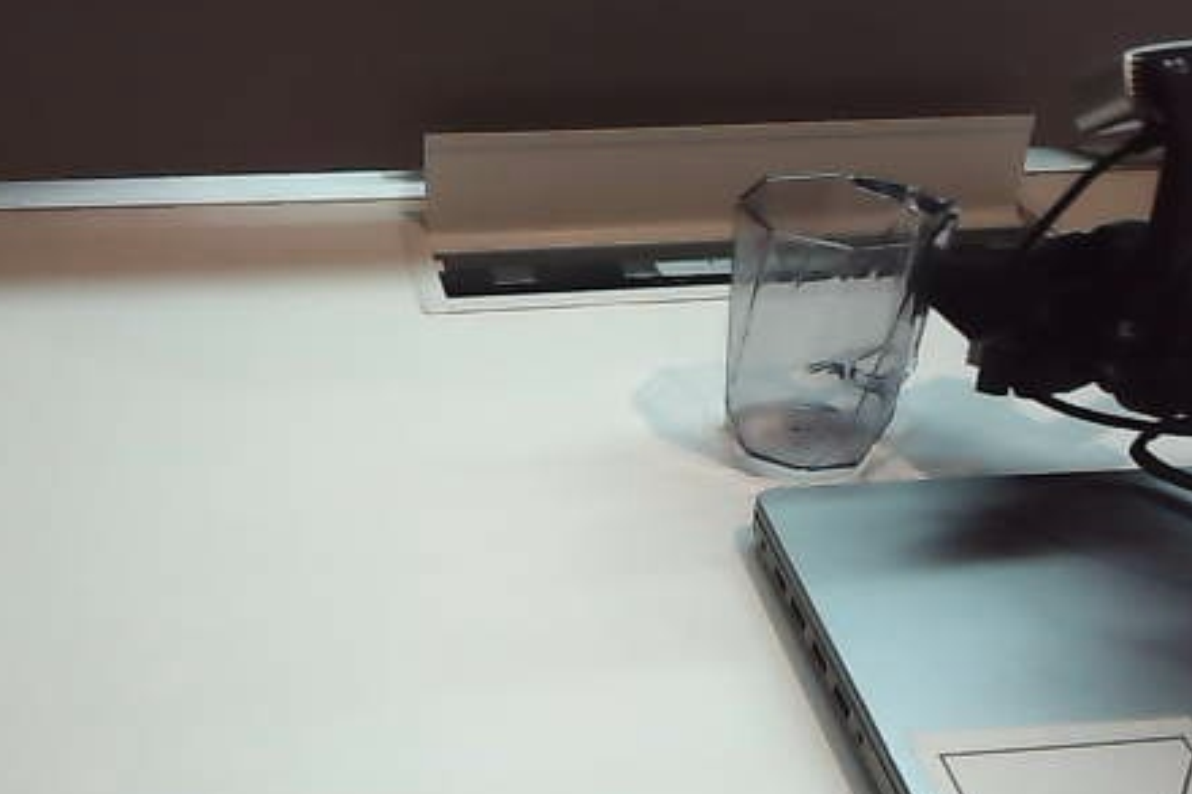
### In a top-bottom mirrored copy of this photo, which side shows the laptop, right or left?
right

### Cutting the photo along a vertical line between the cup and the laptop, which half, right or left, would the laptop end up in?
right

